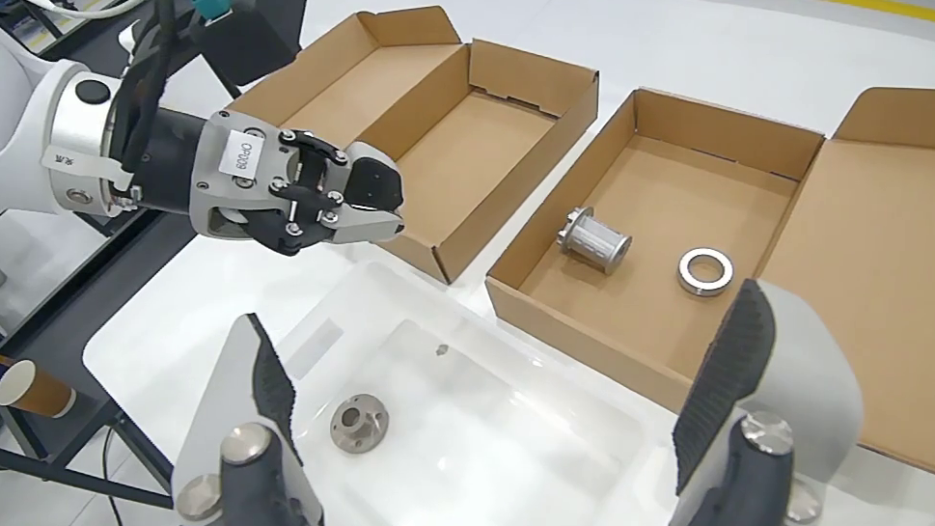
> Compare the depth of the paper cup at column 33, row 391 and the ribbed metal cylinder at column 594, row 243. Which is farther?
the paper cup
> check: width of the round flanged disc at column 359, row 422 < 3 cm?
nope
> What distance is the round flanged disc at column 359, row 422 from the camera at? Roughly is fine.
42 cm
